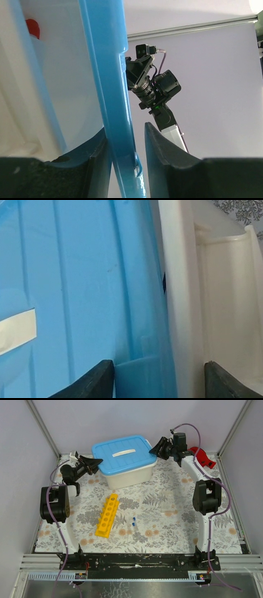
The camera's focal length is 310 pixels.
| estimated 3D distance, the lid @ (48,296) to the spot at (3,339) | 59 millimetres |
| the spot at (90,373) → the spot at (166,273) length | 57 millimetres |
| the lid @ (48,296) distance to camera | 197 millimetres |
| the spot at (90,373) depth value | 120 millimetres |
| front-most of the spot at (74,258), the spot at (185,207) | The spot at (185,207) |
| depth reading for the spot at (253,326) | 191 millimetres |
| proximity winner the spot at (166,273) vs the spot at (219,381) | The spot at (219,381) |
